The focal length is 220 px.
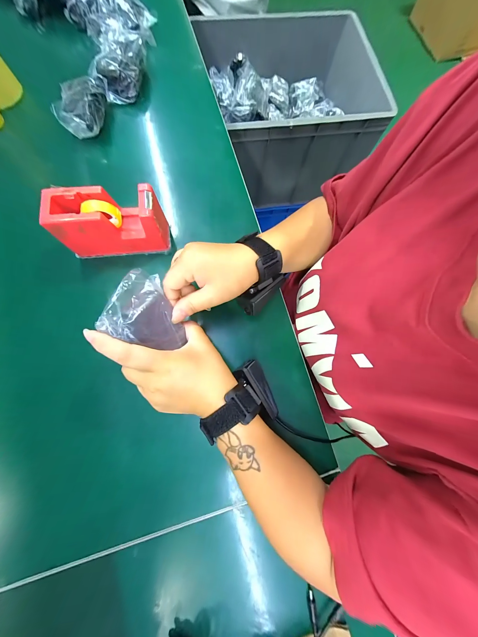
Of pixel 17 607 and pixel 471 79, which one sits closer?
pixel 471 79

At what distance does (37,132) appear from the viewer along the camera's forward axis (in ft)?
1.379

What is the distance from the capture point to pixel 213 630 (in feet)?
0.754

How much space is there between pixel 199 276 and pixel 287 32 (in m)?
0.960

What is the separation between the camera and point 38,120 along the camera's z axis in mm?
420

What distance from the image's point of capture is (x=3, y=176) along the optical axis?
1.341ft

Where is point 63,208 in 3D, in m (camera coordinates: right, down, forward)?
(-0.215, -0.135, 0.267)

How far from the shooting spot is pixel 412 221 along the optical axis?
0.169 m

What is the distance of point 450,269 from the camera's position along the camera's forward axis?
14.9cm

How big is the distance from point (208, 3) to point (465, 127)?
1074mm

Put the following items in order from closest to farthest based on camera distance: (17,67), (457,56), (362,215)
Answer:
(362,215), (17,67), (457,56)

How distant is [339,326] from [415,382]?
0.297 ft

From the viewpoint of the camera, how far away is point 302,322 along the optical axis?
11.85 inches

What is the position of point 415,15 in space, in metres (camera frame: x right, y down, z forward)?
(1.149, -1.982, 1.423)

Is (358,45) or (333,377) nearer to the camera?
(333,377)

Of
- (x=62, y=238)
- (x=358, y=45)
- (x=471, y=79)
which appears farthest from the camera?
(x=358, y=45)

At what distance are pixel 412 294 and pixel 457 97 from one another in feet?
0.441

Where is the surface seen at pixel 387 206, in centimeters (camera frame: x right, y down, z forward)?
(12.6, -9.6, 18.5)

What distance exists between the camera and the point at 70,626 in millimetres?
235

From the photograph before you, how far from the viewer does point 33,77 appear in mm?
485

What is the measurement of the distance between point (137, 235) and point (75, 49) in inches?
21.04

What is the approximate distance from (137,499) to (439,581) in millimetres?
356
